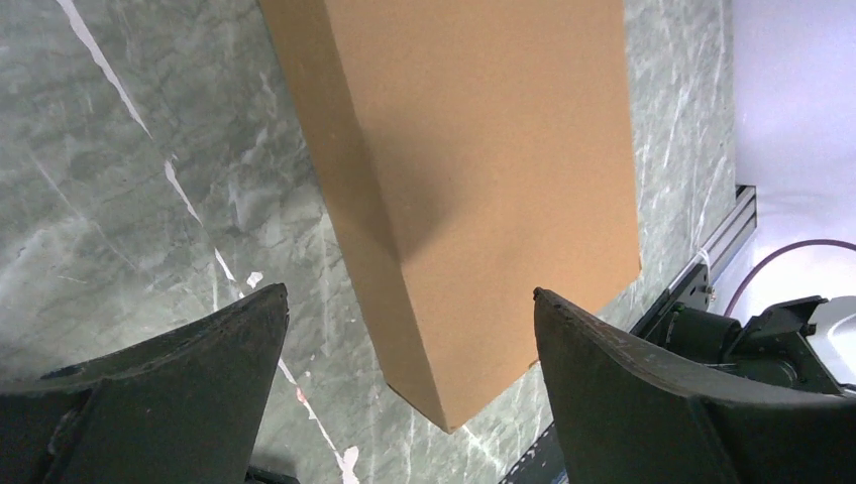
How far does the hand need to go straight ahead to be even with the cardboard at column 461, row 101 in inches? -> Only counting the approach direction, the cardboard is forward of the fingertip plane by 3.3 inches.
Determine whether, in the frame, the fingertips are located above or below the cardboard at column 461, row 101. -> In the frame, the fingertips are below the cardboard at column 461, row 101.
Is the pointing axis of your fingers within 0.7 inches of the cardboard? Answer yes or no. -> No
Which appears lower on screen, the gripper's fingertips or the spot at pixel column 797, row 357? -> In the photo, the spot at pixel column 797, row 357 appears lower than the gripper's fingertips.
